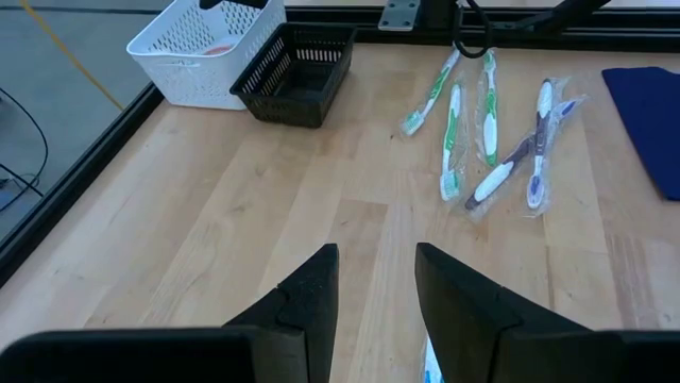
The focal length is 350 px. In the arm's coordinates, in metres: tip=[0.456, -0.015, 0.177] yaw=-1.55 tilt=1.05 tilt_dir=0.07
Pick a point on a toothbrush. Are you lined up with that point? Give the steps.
Toothbrush: at (414, 121)
Spot straight below the gripper: (378, 380)
Offset right in the image ≈ 0.058 m
Offset up in the image ≈ 0.260 m
Image right, in the arm's axes = (cos(yaw), sin(yaw)) = (cos(-1.55), sin(-1.55)) = (0.021, -1.000)
Image up, in the arm's axes = (-sin(yaw), cos(yaw)) = (1.000, 0.021)
Move = offset right × image right + offset up × image up = 0.058 × (0.021, -1.000) + 0.260 × (1.000, 0.021) = (0.261, -0.053) m
Target = tip + move = (0.456, -0.015) + (0.261, -0.053) = (0.717, -0.068) m
Distance to move = √(0.261² + (-0.053)²) = 0.266 m
Lined up (within 0.02 m)? 0.266 ≥ 0.02, so no
